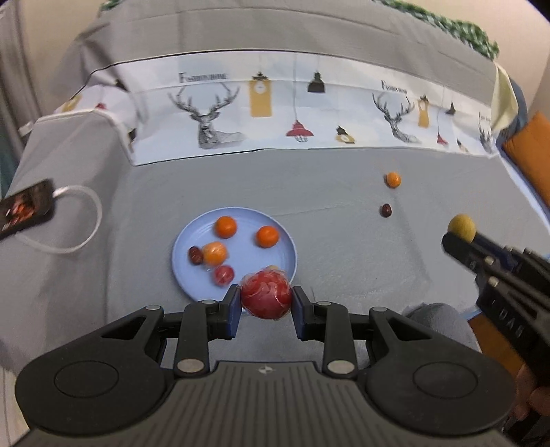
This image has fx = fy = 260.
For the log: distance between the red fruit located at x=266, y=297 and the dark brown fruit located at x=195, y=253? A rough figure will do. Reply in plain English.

Roughly 0.28 m.

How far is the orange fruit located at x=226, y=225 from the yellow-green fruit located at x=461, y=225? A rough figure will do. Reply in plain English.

My estimate is 0.35 m.

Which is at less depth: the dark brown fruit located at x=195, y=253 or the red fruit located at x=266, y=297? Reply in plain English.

The red fruit, it seems.

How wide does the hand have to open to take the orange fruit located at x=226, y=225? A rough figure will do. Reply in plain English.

The orange fruit located at x=226, y=225: about 0.04 m.

